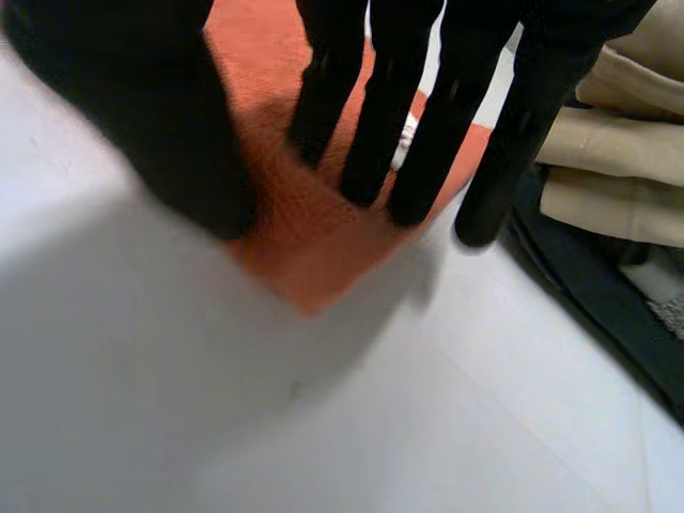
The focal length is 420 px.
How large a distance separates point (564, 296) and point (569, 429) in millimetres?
70

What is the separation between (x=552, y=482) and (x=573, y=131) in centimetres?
13.4

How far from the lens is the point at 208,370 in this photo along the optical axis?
106 millimetres

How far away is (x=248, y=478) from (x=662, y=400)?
0.696 feet

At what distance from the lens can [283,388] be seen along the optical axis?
11.3cm

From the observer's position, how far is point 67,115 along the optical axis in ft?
0.41

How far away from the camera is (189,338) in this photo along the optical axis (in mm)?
108

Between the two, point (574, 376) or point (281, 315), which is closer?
point (281, 315)

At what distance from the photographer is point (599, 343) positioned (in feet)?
0.67

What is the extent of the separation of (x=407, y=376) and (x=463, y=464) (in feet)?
0.10

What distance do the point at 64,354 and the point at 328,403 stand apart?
0.216ft

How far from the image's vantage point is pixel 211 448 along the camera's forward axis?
0.10 m

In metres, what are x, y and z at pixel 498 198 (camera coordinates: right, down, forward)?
(0.045, -0.015, 0.118)

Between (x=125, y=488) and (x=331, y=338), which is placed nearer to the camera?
(x=125, y=488)

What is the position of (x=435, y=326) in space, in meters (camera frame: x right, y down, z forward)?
(0.036, 0.027, 0.156)

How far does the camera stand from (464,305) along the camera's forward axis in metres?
0.17

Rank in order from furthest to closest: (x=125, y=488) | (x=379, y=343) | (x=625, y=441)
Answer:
(x=625, y=441) > (x=379, y=343) > (x=125, y=488)

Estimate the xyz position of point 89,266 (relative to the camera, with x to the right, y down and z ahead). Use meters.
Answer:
(-0.063, 0.003, 0.106)

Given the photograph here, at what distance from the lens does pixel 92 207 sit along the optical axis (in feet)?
0.37

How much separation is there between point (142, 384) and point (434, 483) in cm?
8.4

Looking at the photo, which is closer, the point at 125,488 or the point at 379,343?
the point at 125,488

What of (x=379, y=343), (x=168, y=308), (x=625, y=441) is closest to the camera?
(x=168, y=308)

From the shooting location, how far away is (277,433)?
0.10 metres
